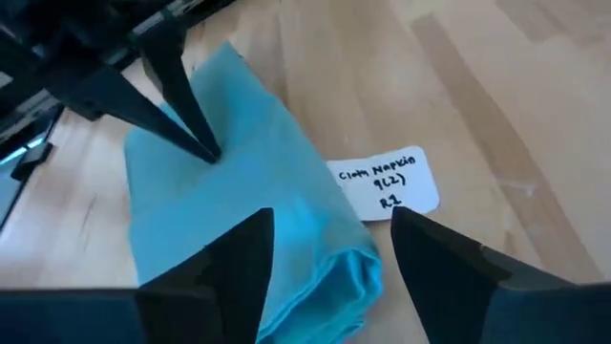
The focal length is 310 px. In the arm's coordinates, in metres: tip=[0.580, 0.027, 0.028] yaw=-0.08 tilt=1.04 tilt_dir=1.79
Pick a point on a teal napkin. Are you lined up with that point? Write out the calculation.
Teal napkin: at (196, 197)
Spot straight below the gripper: (352, 242)
Error right in the picture ~ -0.099 m
Error up in the picture ~ 0.049 m
Picture right, in the arm's axes = (cos(yaw), sin(yaw)) = (cos(-0.08), sin(-0.08)) = (0.997, -0.080)
Picture up, in the arm's axes = (-sin(yaw), cos(yaw)) = (0.080, 0.997)
Move = error right * picture right + error up * picture up = -0.099 * (0.997, -0.080) + 0.049 * (0.080, 0.997) = (-0.095, 0.057) m
Target = tip + move = (0.580, 0.027) + (-0.095, 0.057) = (0.485, 0.084) m
Distance to move = sqrt((-0.095)**2 + 0.057**2) = 0.111 m
Lined up (within 0.02 m)? 0.111 >= 0.02, so no
